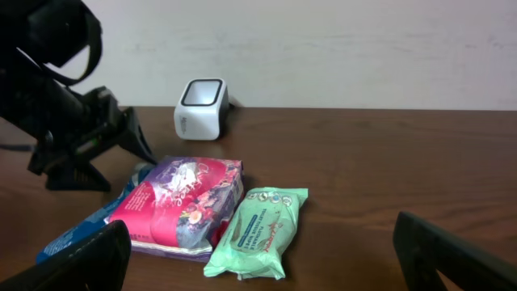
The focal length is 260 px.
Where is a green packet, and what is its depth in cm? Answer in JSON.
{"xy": [259, 234], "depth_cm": 26.6}
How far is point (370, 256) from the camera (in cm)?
27.0
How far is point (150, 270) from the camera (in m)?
0.27
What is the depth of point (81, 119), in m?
0.27
